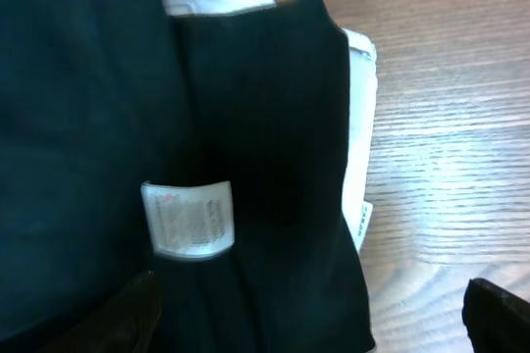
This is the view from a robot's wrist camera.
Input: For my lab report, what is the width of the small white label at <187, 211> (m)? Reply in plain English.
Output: The small white label at <187, 211> has a width of 0.031 m.
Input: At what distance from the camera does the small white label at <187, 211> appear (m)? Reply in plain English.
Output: The small white label at <187, 211> lies at roughly 0.113 m from the camera.
